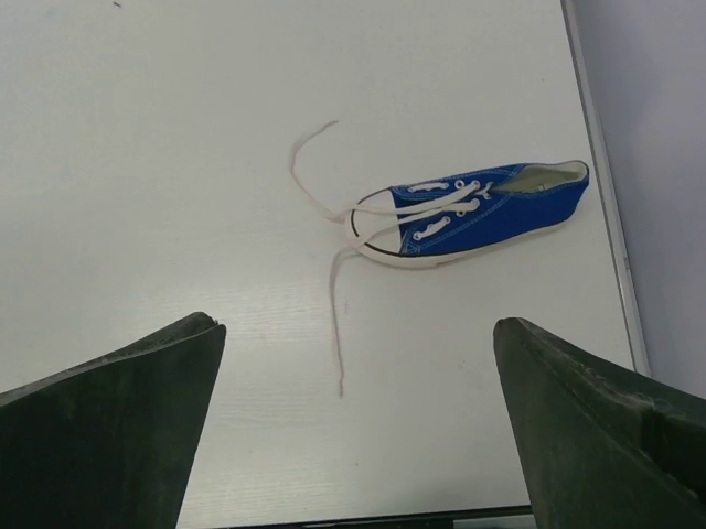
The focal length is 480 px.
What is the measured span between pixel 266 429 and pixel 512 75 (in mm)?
499

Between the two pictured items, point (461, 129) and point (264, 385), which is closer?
point (264, 385)

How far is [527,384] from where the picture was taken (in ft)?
0.394

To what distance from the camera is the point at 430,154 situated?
0.555 m

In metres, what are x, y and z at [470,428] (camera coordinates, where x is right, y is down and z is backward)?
(0.122, 0.170, -0.489)

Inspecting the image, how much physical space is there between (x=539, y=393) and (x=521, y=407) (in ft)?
0.053

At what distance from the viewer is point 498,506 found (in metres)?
0.472

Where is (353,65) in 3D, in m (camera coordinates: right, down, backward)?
(0.001, -0.245, -0.583)

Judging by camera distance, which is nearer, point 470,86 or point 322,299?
point 322,299

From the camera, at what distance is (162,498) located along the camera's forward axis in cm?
11.0

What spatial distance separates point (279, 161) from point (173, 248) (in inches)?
6.14

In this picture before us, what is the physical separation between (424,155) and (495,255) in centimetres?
14.2

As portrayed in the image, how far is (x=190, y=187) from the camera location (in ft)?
1.820

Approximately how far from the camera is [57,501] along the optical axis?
0.239 feet

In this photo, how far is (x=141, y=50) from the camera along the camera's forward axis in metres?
0.595

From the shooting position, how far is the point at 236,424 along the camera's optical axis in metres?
0.497

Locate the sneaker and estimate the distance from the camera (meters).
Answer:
(480, 215), 0.484 meters

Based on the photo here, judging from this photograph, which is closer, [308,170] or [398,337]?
[398,337]
